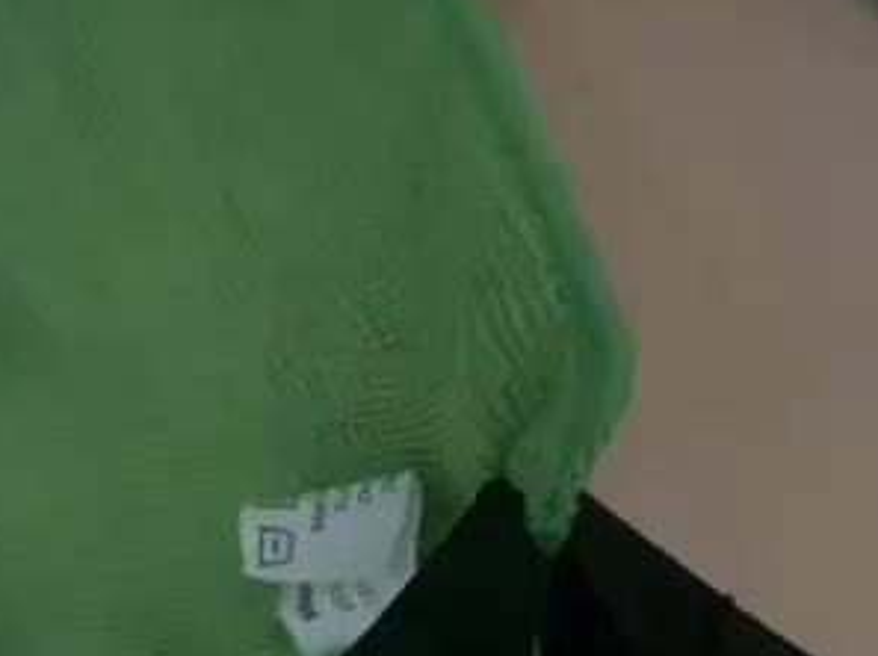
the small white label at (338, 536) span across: 1.2 cm
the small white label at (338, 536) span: 2.4 cm
